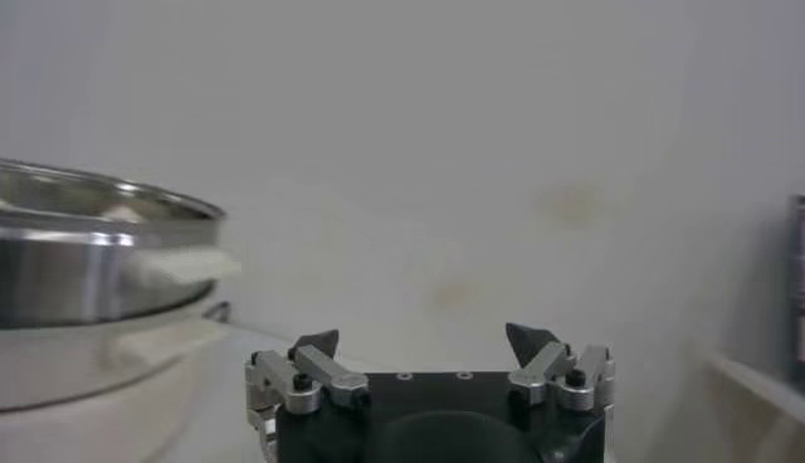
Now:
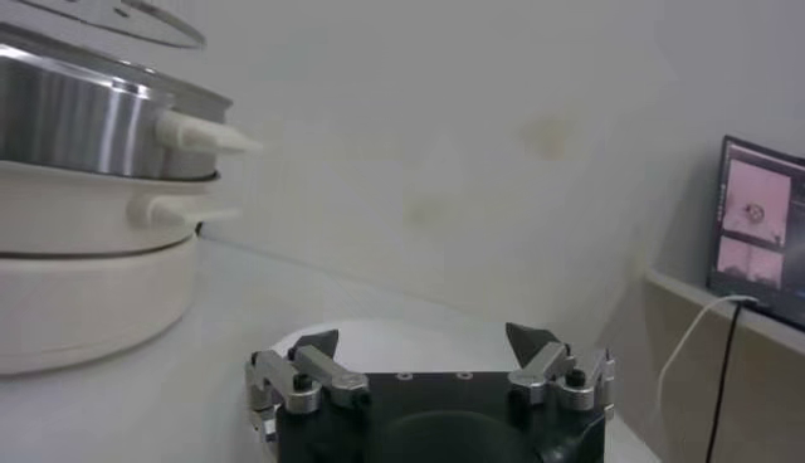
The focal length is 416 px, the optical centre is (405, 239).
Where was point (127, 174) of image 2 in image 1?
[96, 319]
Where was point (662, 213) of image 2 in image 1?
[721, 290]
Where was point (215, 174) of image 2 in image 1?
[209, 288]
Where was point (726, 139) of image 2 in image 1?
[796, 199]
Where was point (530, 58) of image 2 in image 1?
[550, 133]
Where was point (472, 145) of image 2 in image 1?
[493, 225]
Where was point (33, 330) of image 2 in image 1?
out of view
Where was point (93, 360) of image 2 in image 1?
out of view
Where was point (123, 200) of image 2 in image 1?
[92, 344]
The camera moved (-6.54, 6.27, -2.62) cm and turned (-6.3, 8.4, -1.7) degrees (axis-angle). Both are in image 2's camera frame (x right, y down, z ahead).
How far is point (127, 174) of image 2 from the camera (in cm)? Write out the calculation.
In image 1: (96, 319)
Lens distortion: small
With the camera's turn undone = (96, 319) rotated by (6.3, -8.4, 1.7) degrees = (-7, 269)
Disparity in x = -7 − 127 = -134 px
Pixels from centre = -7 − 405 = -412 px
Depth = (focal length × move right − pixels from centre × move ahead) / disparity = (416 × (-6.54) − (-412) × (-2.62)) / (-134) = (-2720.64 − 1079.44) / (-134) = -3800.08 / (-134) = 28.4 cm
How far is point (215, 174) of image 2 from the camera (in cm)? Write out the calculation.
In image 1: (209, 288)
Lens distortion: small
With the camera's turn undone = (209, 288) rotated by (6.3, -8.4, 1.7) degrees = (129, 237)
Disparity in x = 129 − 215 = -86 px
Pixels from centre = 129 − 405 = -276 px
Depth = (focal length × move right − pixels from centre × move ahead) / disparity = (416 × (-6.54) − (-276) × (-2.62)) / (-86) = (-2720.64 − 723.12) / (-86) = -3443.76 / (-86) = 40.0 cm
